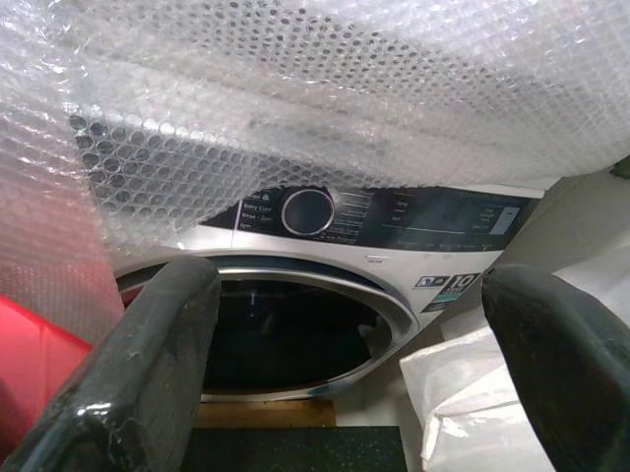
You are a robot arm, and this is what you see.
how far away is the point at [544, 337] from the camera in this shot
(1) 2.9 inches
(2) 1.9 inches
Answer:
(1) 2.9 inches
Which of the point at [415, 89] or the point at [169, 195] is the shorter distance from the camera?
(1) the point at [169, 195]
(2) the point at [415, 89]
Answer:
(2) the point at [415, 89]
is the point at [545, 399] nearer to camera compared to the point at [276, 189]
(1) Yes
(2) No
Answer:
(1) Yes
